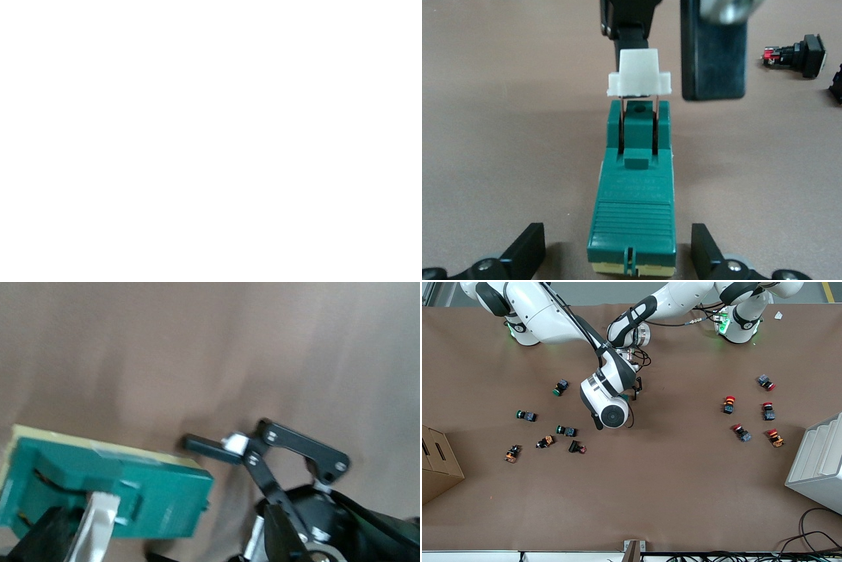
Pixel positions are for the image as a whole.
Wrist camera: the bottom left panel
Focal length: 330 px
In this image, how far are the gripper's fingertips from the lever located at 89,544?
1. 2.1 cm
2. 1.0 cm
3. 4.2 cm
3
